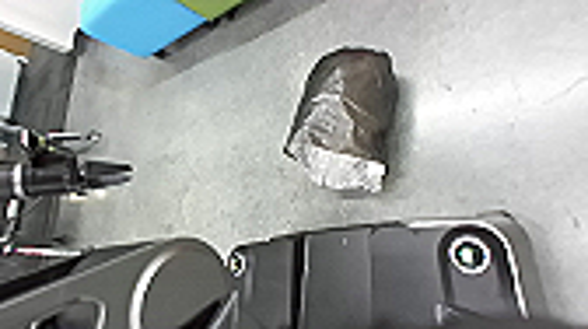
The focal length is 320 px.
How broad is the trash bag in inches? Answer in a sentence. The real-world width of the trash bag is close to 9.2 inches.
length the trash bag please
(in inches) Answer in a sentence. The overall length of the trash bag works out to 15.0 inches.
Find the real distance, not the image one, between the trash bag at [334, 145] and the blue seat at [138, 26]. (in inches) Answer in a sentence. Going straight from the trash bag at [334, 145] to the blue seat at [138, 26] covers 49.3 inches.
